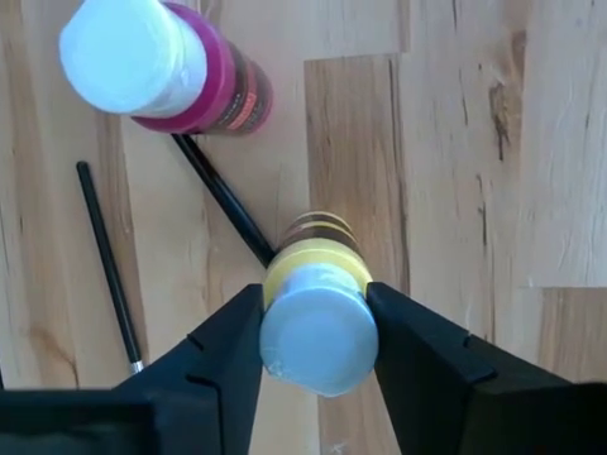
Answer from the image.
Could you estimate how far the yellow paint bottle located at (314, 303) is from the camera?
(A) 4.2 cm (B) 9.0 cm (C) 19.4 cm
(B)

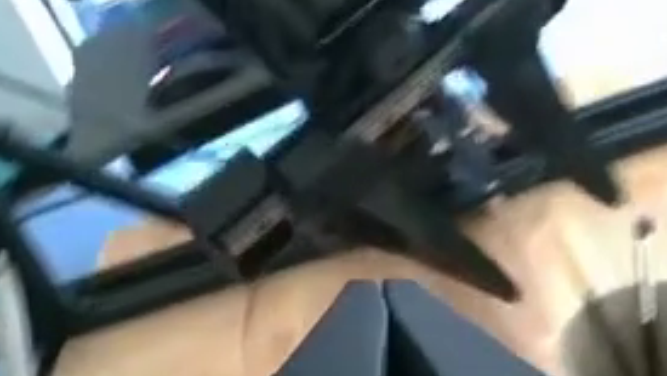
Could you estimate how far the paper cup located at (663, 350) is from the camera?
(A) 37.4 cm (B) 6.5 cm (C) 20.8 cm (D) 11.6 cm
(A)

